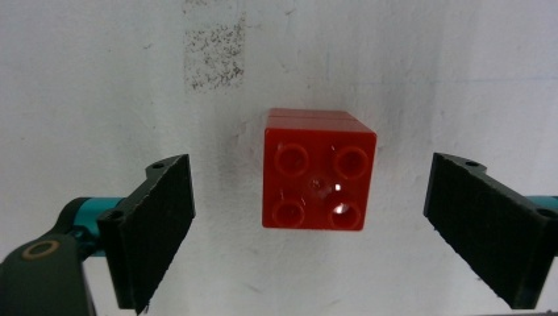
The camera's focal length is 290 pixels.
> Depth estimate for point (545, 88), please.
About 0.116 m from the camera.
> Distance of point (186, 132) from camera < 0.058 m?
No.
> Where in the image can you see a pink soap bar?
No pink soap bar in view, so I can't say.
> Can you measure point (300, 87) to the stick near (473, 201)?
I can't find the stick in this picture.
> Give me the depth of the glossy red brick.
Its depth is about 0.082 m.
